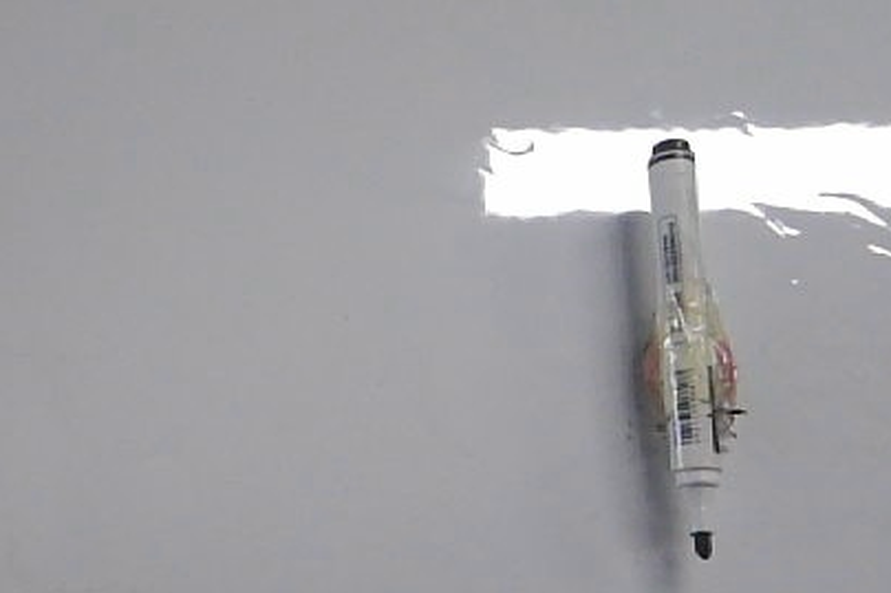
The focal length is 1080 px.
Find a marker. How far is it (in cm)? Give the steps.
Position in the image: (689, 353)
Opposite edges: (650, 156), (716, 492)
Apparent span = sqrt((716 - 650)^2 + (492 - 156)^2) = 342 px
Real span ≈ 11.4 cm
Depth = focal length * real span / apparent span = 1080 * 11.4 / 342 = 36.0 cm
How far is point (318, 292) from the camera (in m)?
0.367
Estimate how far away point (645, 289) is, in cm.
37.1
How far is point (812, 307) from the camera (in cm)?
36.8
